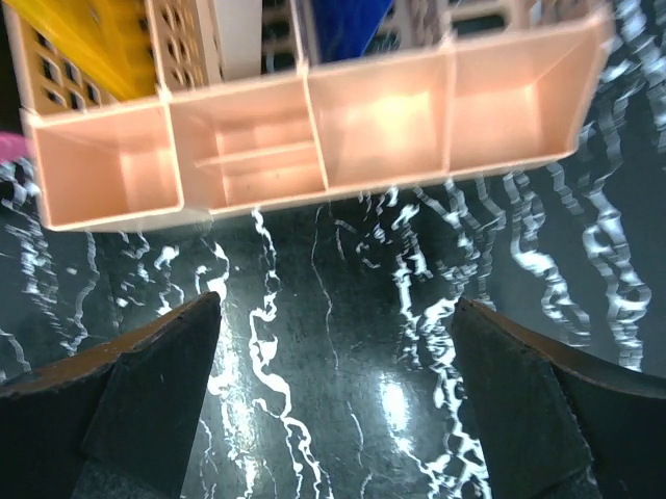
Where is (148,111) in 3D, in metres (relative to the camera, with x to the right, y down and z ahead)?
(-0.110, -0.083, 0.235)

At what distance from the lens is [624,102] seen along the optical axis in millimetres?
300

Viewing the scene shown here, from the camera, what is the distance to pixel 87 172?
27.1 centimetres

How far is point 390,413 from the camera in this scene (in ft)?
1.044

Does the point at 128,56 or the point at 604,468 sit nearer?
the point at 604,468

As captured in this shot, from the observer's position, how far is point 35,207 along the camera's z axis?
0.328 meters

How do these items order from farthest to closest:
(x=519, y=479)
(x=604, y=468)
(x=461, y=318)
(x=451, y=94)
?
(x=451, y=94)
(x=461, y=318)
(x=519, y=479)
(x=604, y=468)

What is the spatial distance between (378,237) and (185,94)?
0.164 meters

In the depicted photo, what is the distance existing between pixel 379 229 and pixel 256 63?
0.144 m

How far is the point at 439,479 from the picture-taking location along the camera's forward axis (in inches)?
12.53

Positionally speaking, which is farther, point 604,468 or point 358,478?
point 358,478

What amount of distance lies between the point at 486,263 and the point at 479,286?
0.018 m

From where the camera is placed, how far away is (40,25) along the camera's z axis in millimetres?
174

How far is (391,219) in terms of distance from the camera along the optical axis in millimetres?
312

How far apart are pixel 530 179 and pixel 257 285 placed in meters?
0.224

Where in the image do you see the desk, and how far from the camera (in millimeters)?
(333, 417), 321 millimeters

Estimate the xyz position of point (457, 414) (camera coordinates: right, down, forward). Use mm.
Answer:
(93, 125, 315)

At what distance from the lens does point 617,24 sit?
0.298 m
